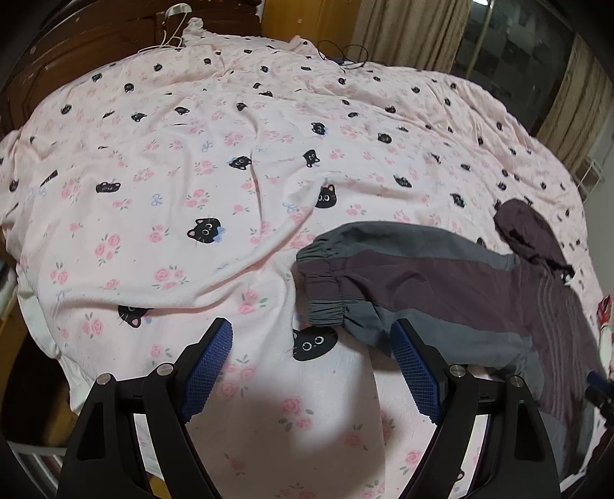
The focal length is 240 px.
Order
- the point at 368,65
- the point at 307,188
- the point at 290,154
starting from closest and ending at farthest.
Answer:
1. the point at 307,188
2. the point at 290,154
3. the point at 368,65

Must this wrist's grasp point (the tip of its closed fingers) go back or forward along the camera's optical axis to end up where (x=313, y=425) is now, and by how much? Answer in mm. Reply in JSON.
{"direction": "back", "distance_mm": 23}

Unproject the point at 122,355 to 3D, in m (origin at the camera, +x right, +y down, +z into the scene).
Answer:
(-0.122, 0.063, 0.111)

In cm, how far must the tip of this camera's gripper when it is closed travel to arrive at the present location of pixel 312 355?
2.3

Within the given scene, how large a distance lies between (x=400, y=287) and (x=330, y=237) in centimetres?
6.2

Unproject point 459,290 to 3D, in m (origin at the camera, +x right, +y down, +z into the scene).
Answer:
(0.134, 0.027, 0.177)

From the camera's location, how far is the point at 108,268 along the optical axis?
0.133 meters

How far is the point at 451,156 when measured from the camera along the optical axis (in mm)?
446

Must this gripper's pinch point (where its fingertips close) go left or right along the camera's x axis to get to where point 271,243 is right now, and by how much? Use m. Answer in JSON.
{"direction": "left", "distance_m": 0.027}

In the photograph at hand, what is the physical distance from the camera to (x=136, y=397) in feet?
0.181

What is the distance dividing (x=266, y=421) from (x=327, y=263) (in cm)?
10.7

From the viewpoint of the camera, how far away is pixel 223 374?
0.119 metres

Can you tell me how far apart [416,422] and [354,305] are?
97 millimetres

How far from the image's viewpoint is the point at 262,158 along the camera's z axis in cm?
26.4

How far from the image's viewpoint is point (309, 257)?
161 millimetres

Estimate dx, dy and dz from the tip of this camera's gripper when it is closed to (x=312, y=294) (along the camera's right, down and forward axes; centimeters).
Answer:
(0.3, -1.4, 0.6)

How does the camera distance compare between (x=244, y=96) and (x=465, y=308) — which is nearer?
(x=465, y=308)

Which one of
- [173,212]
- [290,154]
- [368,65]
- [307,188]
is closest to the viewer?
[173,212]

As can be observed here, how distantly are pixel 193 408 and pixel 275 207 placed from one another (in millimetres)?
183

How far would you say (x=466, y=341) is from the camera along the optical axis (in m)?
0.131

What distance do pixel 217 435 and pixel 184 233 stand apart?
15.3 cm

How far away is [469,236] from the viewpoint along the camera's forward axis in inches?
10.54

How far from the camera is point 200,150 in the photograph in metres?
0.253

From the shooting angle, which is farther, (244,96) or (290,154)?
(244,96)

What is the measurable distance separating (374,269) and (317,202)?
0.105m

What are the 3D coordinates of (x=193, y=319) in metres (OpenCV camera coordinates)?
(-0.073, 0.038, 0.135)
